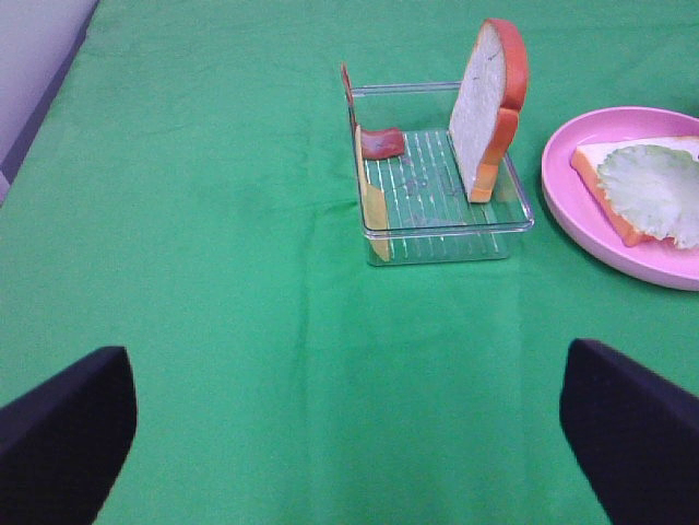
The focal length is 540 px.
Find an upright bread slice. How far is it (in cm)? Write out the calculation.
Pixel: (490, 103)
Endpoints: (464, 190), (512, 24)
Size in pixels = sqrt((512 - 464)**2 + (190 - 24)**2) = 173 px
Real size ~ 14.3 cm
Distance from the camera = focal length * real size / size in pixels = 540 * 14.3 / 173 = 44.6 cm
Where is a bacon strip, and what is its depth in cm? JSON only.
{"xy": [381, 142], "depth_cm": 52.8}
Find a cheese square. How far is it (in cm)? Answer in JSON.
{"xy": [377, 214], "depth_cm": 46.8}
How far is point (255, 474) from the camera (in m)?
0.340
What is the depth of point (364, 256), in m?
0.452
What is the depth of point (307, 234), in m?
0.468
